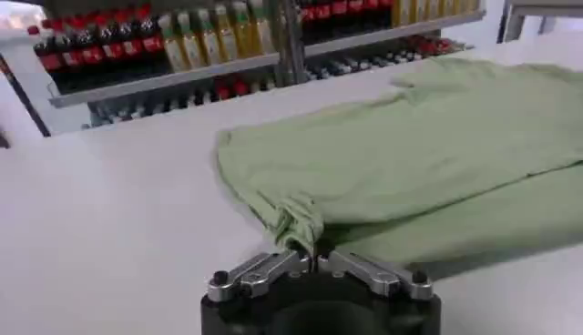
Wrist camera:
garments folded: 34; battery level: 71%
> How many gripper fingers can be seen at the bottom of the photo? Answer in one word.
Two
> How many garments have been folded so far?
34 garments
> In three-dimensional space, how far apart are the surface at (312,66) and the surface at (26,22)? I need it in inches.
52.6 inches
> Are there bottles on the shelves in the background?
Yes, there are.
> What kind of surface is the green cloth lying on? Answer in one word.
Table
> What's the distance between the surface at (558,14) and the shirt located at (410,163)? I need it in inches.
50.2 inches
